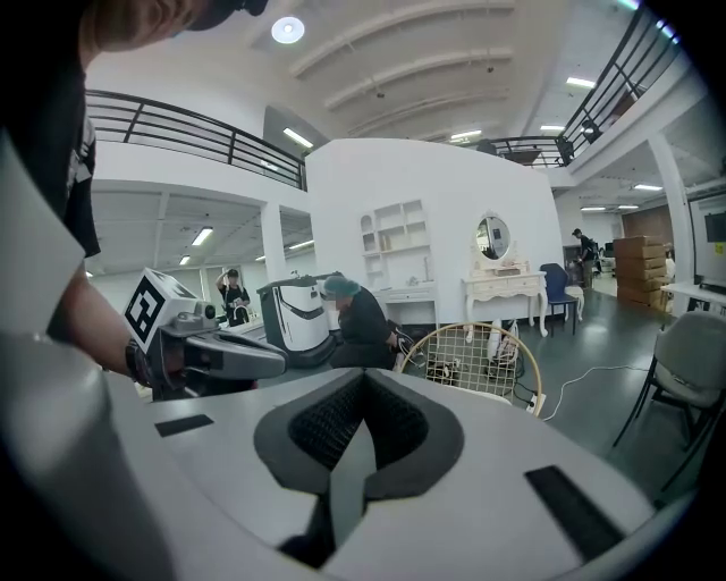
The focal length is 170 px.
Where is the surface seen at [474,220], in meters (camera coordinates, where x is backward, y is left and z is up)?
(-1.959, -1.446, 0.880)

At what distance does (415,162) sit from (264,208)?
2.431 metres

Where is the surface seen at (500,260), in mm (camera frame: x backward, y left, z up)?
(-1867, -1751, 350)

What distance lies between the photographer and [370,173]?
8.159 ft

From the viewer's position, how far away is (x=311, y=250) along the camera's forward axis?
5902 mm

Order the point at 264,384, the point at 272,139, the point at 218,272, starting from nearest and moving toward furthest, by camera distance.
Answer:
the point at 264,384 → the point at 272,139 → the point at 218,272

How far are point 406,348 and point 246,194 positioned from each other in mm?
2892

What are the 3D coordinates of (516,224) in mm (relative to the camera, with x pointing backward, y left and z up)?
(-1718, -1957, 818)

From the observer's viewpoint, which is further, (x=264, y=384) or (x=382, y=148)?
(x=382, y=148)

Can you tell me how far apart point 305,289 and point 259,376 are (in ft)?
6.230

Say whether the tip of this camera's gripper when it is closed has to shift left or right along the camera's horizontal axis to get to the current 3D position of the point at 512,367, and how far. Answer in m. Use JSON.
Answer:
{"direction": "right", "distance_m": 1.320}

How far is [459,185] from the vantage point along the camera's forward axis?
6.408 ft

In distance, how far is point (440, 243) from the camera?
220.4 centimetres

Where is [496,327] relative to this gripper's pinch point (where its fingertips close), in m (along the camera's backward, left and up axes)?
(-0.491, -0.547, -0.110)

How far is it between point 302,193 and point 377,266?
2.142 m

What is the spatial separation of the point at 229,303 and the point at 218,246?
11.145ft

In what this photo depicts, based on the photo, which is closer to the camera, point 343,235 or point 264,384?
point 264,384

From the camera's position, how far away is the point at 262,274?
6.386m

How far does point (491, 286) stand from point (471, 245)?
64.3 centimetres

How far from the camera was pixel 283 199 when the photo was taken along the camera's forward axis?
2.637 metres

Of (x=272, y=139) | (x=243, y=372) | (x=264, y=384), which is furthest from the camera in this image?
(x=272, y=139)

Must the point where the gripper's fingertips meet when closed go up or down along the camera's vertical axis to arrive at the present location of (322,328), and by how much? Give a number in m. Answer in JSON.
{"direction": "down", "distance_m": 0.461}

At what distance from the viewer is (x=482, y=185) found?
5.990ft

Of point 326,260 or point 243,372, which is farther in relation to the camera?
point 326,260

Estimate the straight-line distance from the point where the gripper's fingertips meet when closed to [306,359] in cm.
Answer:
200.0

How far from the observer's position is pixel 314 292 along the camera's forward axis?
2.077m

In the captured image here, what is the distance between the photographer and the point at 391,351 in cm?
149.1
